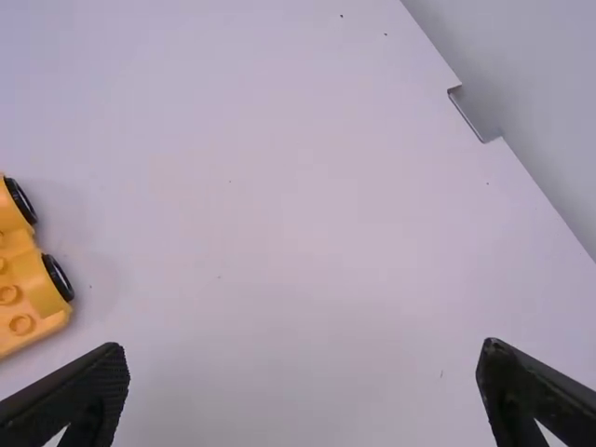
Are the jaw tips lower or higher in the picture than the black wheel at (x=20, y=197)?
Lower
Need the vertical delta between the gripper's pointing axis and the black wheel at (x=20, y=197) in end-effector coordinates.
Up by 4 mm
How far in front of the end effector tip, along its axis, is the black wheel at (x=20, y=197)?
106 mm
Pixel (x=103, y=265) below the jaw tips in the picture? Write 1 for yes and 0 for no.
0
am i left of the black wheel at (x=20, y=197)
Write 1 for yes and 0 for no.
0
